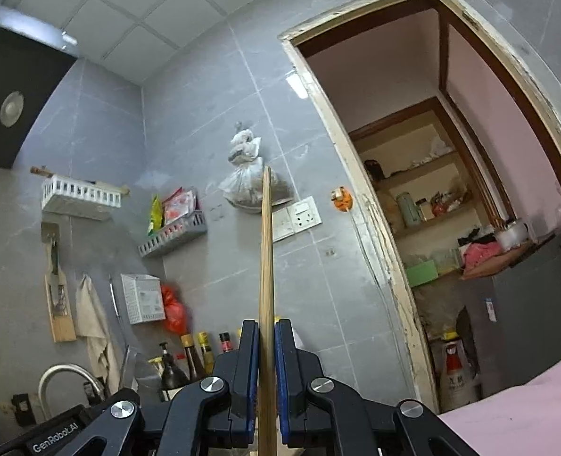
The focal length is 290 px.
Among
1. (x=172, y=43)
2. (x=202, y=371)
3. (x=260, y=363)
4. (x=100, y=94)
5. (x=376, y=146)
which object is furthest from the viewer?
(x=376, y=146)

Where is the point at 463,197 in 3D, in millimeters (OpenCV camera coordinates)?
(1293, -238, 1755)

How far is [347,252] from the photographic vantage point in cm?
76.9

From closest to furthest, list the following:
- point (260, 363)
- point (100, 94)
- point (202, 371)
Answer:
point (260, 363)
point (202, 371)
point (100, 94)

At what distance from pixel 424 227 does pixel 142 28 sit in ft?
6.79

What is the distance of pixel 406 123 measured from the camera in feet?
6.44

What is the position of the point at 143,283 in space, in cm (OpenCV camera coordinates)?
(-43.2, 16.9, 83.4)

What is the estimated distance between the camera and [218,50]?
1109 millimetres

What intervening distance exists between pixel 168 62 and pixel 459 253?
6.758 feet

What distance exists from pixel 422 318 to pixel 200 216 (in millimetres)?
1625

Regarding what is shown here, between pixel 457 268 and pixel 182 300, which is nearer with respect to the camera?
pixel 182 300

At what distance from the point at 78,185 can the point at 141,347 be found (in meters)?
0.54

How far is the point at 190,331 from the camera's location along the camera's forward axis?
94.7 cm

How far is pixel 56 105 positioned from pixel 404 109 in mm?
2142

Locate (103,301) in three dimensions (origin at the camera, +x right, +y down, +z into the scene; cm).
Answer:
(-53.2, 21.2, 73.8)

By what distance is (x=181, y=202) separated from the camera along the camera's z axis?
95.5 centimetres

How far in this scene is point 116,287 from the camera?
80.3 cm

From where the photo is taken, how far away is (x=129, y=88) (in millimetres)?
1241

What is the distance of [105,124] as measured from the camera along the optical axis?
1010 millimetres

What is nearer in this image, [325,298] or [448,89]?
[325,298]

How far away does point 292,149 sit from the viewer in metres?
0.88

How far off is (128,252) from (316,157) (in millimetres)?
699

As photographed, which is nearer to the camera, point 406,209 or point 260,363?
point 260,363
